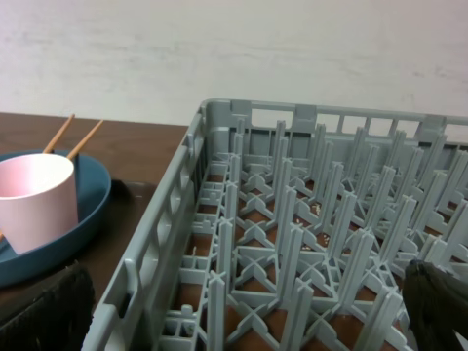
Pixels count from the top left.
Is the pale pink cup seen at (23, 186) within a radius of 100 millimetres around the gripper fingertips?
No
How far is the fingertip position from the dark blue plate seen at (6, 268)? Use mm. A rough figure will do.
Around 245 millimetres
